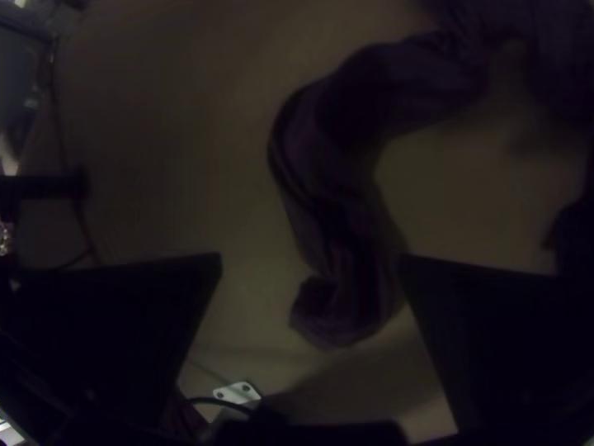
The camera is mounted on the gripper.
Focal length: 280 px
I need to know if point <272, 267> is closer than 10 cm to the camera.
No
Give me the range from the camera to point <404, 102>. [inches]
6.7
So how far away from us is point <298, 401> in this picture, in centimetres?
23.3
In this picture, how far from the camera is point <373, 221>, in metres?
0.192
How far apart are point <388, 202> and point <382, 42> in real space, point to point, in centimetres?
12.5
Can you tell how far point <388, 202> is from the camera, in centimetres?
19.5
